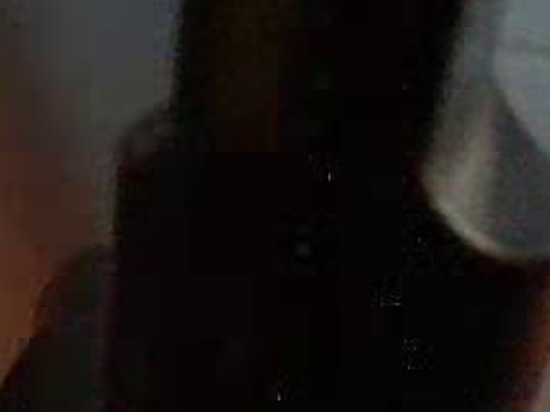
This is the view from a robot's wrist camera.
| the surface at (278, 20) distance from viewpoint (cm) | 5.5 |
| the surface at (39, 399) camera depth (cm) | 6.5 |
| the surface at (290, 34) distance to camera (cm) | 5.5 |
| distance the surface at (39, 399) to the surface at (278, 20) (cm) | 3.6 |
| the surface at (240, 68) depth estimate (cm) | 5.6 |
